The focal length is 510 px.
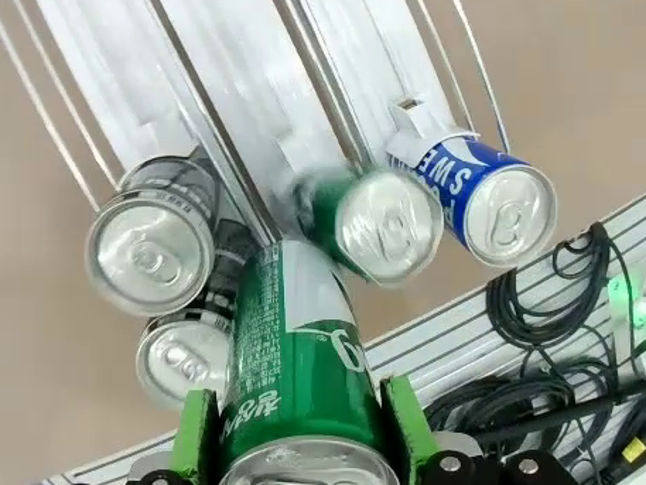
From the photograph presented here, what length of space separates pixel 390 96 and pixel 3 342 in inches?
14.23

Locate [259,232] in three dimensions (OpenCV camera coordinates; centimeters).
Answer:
(-4.4, -0.7, 35.3)

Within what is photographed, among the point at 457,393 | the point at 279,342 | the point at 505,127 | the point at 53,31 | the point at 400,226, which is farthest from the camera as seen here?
the point at 457,393

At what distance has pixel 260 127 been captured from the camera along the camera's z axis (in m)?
0.329

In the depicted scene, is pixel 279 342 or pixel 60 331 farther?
pixel 60 331

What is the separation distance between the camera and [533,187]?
231 millimetres

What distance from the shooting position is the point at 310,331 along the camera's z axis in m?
0.154

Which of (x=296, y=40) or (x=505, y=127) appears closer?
(x=296, y=40)

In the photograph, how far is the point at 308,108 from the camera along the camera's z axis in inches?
12.95

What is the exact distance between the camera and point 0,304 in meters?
0.351

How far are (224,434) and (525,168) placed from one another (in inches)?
6.95

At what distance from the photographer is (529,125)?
367mm

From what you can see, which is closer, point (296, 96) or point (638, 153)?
point (296, 96)

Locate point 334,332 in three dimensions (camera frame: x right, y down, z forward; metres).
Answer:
(0.004, 0.028, 0.156)

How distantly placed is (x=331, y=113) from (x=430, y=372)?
39.5 cm

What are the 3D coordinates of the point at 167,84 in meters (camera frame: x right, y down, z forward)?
(-0.100, -0.103, 0.310)

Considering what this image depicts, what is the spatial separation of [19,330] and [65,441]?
12.2 cm

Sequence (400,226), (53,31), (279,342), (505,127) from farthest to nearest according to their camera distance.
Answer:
(505,127)
(53,31)
(400,226)
(279,342)

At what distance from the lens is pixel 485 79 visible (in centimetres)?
34.8

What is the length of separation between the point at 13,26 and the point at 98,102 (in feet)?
0.285

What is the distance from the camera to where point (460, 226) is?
23.5 cm

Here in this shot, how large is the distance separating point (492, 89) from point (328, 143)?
130 mm

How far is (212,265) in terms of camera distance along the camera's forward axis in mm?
234
